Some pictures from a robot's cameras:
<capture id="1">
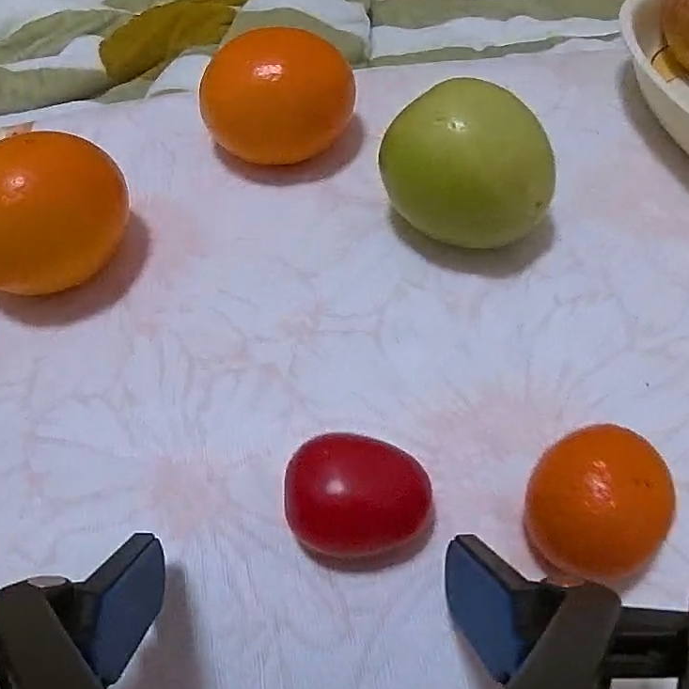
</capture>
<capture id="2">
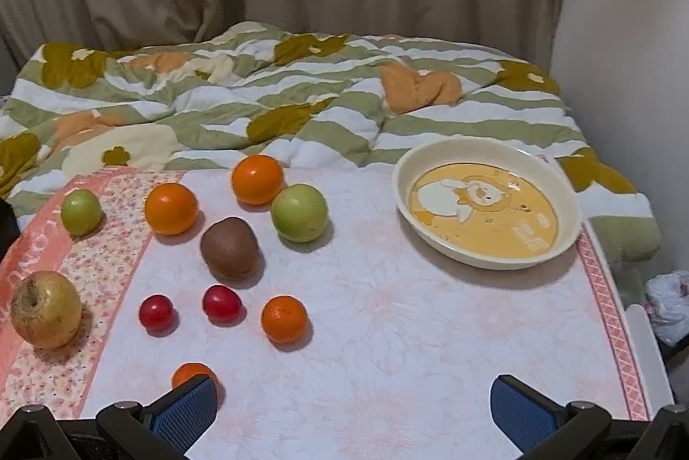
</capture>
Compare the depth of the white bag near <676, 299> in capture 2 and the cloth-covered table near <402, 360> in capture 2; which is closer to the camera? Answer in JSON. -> {"value": "cloth-covered table"}
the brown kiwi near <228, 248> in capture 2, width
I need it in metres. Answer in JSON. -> {"value_m": 0.051}
